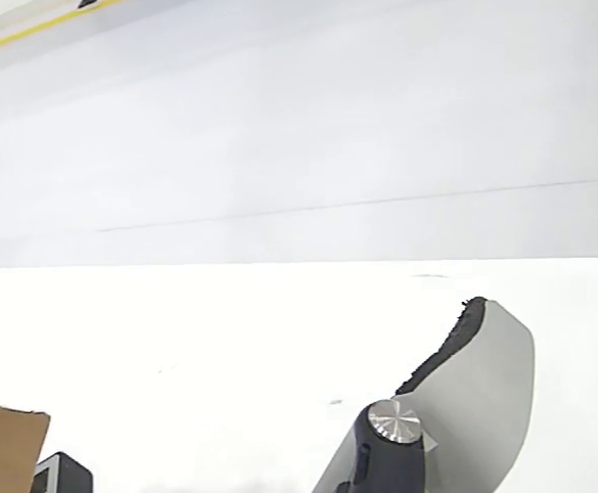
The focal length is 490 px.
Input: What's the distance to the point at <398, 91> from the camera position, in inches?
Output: 64.4 in
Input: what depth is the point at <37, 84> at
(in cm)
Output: 236.3 cm
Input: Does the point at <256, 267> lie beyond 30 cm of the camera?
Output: yes
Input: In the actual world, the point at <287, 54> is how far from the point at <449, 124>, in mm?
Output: 716 mm
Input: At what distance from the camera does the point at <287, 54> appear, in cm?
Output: 191.0 cm
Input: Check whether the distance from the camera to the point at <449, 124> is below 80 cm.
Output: no
